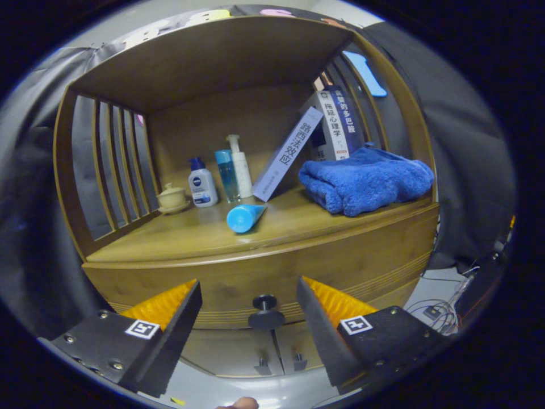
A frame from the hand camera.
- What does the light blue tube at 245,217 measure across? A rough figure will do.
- roughly 3 cm
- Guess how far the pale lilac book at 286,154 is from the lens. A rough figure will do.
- roughly 34 cm
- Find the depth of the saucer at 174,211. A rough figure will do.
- roughly 44 cm
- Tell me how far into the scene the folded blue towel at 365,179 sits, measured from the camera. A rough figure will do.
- roughly 18 cm
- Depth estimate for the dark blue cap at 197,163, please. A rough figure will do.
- roughly 43 cm
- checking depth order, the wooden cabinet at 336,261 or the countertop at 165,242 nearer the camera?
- the wooden cabinet
